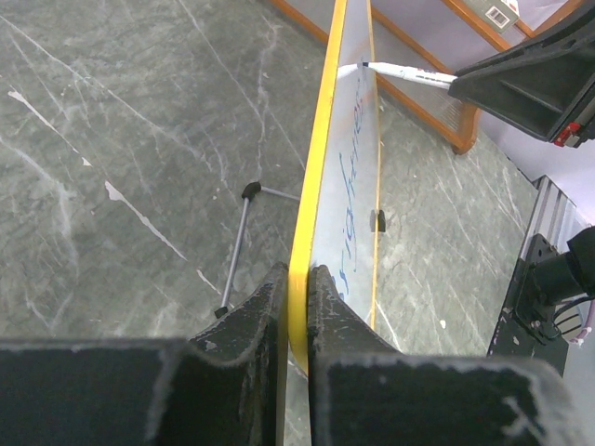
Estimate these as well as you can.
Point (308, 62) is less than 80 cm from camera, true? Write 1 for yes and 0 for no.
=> 1
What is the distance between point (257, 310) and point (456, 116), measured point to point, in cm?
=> Somewhere around 69.3 cm.
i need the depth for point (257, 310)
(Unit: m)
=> The camera is 0.096 m from point (257, 310).
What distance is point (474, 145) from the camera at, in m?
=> 0.696 m or so.
